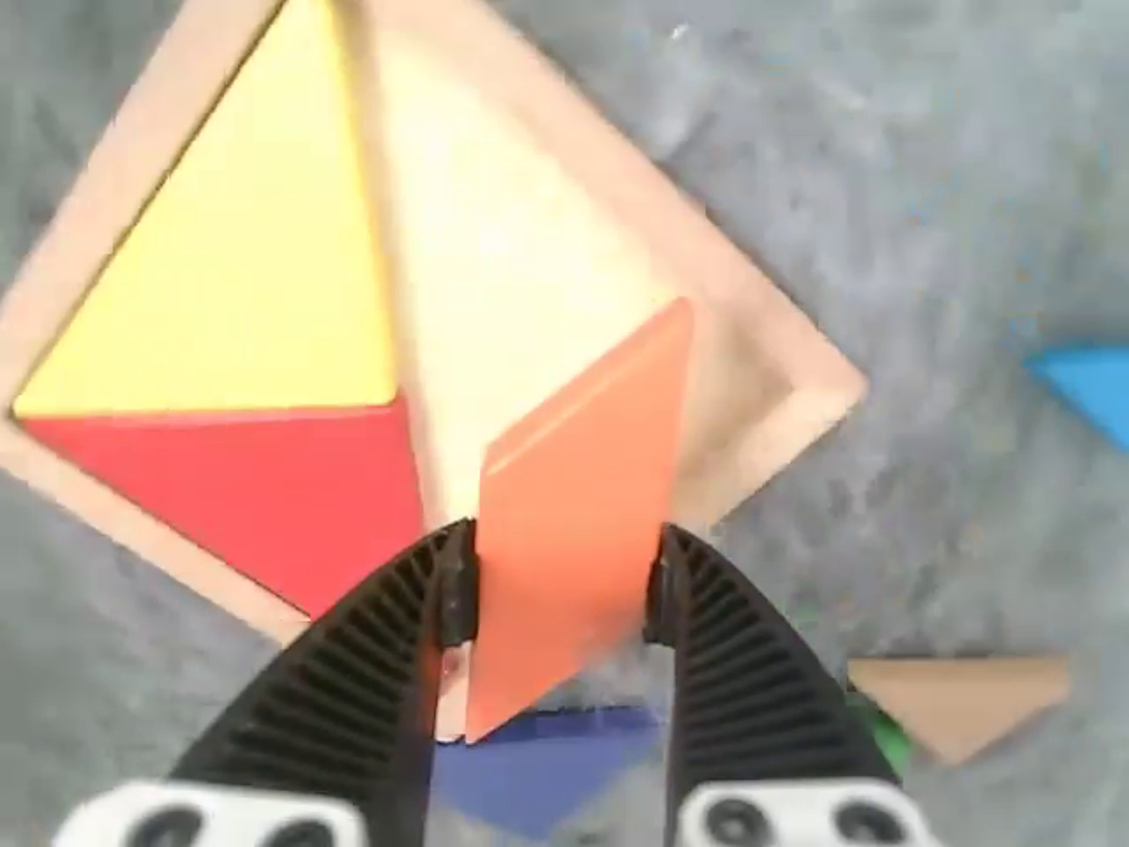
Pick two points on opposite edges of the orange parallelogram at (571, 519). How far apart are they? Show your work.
True span ≈ 2.9 cm
Opposite edges: (480, 509), (660, 530)
Span in the image = √((660 - 480)² + (530 - 509)²) = 181 px
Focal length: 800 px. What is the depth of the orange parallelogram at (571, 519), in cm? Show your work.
Distance = focal length × true span / span in the image = 800 × 2.9 / 181 = 12.8 cm
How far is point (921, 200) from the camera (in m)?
0.152
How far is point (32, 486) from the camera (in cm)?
16.0
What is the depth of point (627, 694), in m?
0.201
